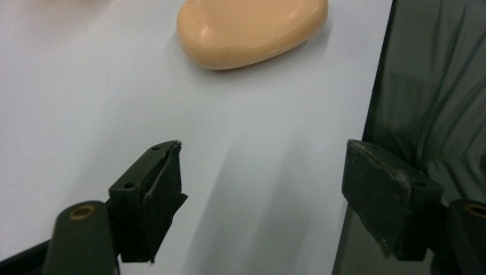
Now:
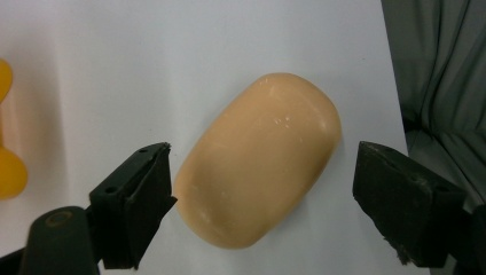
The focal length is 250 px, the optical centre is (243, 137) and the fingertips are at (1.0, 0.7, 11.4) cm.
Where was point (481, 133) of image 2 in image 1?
[466, 160]
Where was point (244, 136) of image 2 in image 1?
out of view
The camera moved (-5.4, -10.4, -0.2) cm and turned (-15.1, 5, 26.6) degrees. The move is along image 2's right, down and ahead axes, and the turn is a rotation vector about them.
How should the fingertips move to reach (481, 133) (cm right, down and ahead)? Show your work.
In image 1: (466, 160)
Lens distortion: small
Without the rotation = (466, 160) rotated by (15.1, -5, -26.6) degrees = (415, -1)
Shift in y = -1 − 133 = -134 px
Pixels from centre = -1 − 137 = -138 px
Depth = (focal length × move down − pixels from centre × move ahead) / shift = (250 × (-10.4) − (-138) × (-0.2)) / (-134) = (-2600 − 27.6) / (-134) = -2627.6 / (-134) = 19.6 cm
Right of the camera ≈ 18.9 cm
Down from the camera ≈ -0.3 cm
Offset = (right, down, depth) − fingertips = (18.9, -0.3, 19.6) − (1.0, 0.7, 11.4) = (17.9, -1.0, 8.2) cm
Between the fingers? no
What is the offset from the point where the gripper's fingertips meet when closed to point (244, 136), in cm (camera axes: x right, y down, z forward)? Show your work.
In image 1: out of view, so can't triangulate
Depth by eye ≈ 12.1 cm
Right of the camera = (x − centre x) × depth / focal length = (244 − 243) × 12.1 / 250 = 0.0 cm
Down from the camera = (y − centre y) × depth / focal length = (136 − 137) × 12.1 / 250 = 0.0 cm
Offset = (right, down, depth) − fingertips = (0.0, 0.0, 12.1) − (1.0, 0.7, 11.4) = (-1.0, -0.7, 0.7) cm
Between the fingers? maybe
